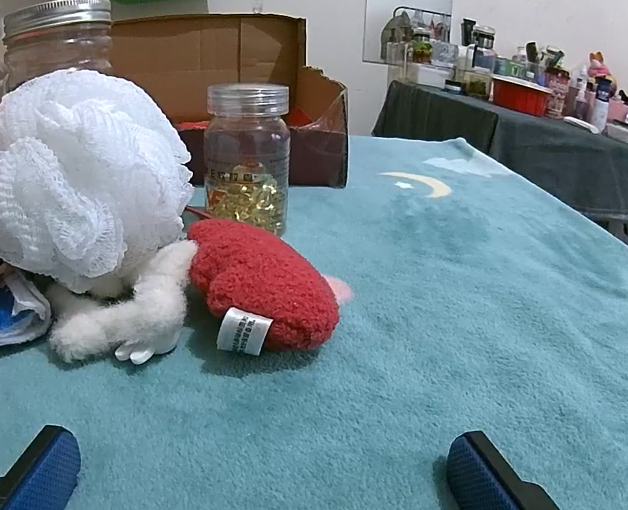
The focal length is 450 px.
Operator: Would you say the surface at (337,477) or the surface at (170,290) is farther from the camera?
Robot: surface at (170,290)
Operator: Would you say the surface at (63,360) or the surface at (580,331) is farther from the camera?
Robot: surface at (580,331)
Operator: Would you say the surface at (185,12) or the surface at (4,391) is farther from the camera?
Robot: surface at (185,12)
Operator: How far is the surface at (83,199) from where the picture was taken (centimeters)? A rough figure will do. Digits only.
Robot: 12
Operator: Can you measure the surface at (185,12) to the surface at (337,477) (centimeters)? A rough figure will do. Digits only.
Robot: 140
